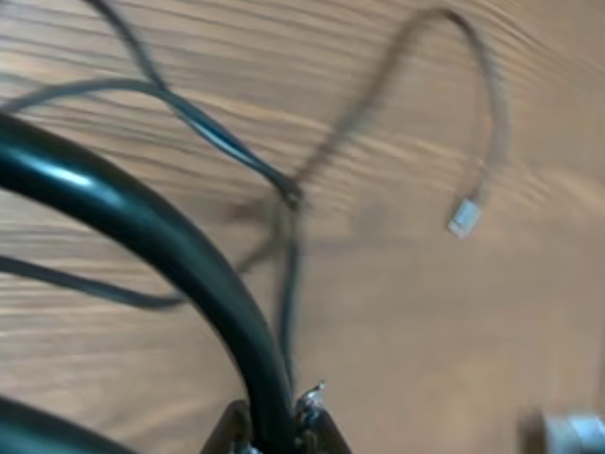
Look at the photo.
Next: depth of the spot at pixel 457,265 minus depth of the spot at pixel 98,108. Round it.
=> 26 cm farther.
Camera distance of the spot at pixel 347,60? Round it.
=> I'd say 42 cm.
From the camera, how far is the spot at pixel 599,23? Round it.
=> 73 cm.
